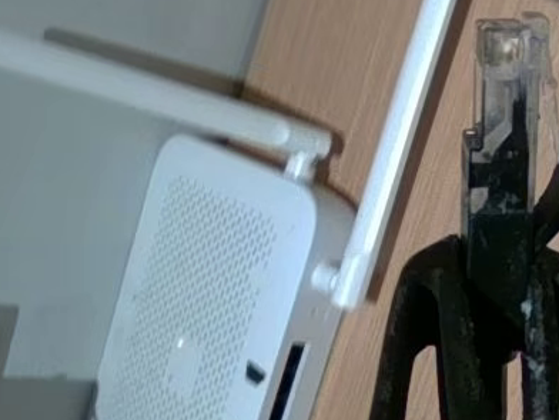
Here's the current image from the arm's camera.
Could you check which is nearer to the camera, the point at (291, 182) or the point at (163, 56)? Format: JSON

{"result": "point at (291, 182)"}

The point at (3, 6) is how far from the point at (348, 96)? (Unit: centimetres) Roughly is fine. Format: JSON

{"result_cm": 15}

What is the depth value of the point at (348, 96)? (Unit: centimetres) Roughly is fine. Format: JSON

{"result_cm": 45}

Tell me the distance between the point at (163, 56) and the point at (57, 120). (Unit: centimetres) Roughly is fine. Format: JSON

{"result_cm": 6}

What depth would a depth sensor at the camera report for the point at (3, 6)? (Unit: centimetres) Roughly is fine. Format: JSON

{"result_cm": 43}

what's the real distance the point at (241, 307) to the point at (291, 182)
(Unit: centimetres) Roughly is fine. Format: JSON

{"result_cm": 6}

